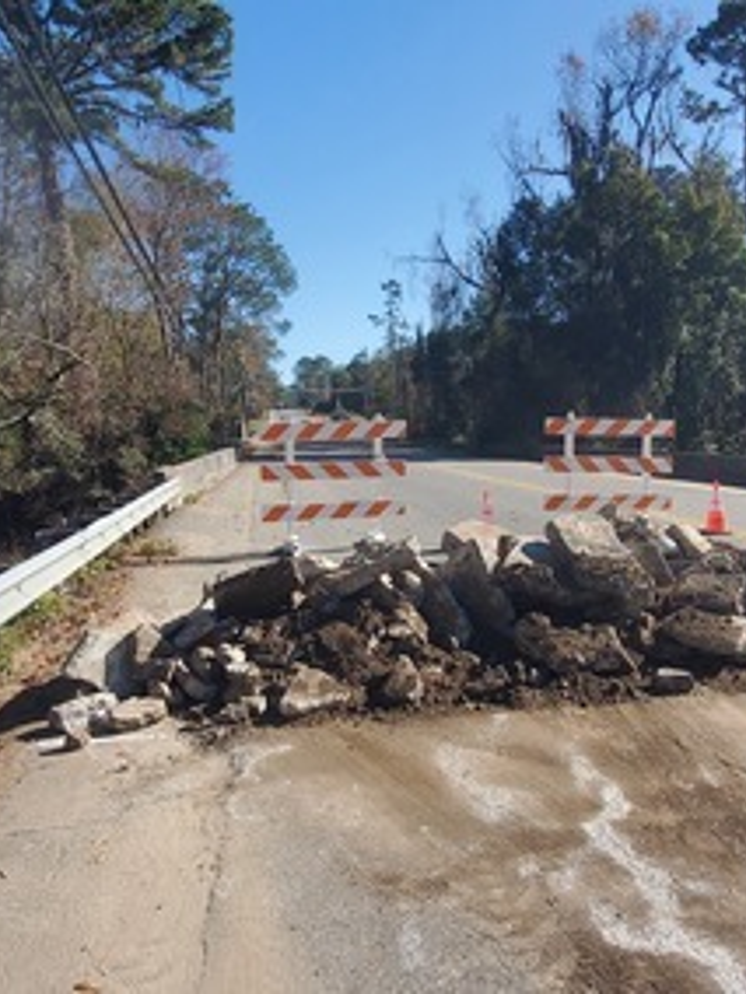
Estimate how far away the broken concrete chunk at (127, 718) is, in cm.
536.7
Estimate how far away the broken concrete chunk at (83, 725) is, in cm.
520.7
